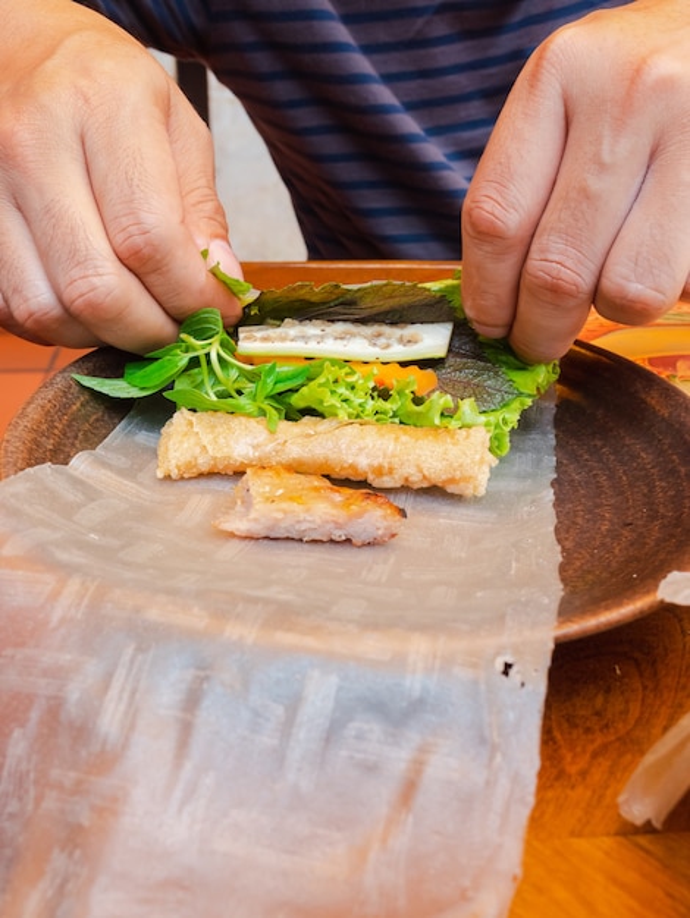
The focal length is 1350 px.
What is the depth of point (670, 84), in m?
0.428
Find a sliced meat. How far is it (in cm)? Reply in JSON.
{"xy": [307, 509], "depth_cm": 41.1}
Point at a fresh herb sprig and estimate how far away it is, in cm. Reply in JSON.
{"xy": [206, 374], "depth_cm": 47.6}
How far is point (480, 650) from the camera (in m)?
0.345
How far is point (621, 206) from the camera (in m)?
0.434
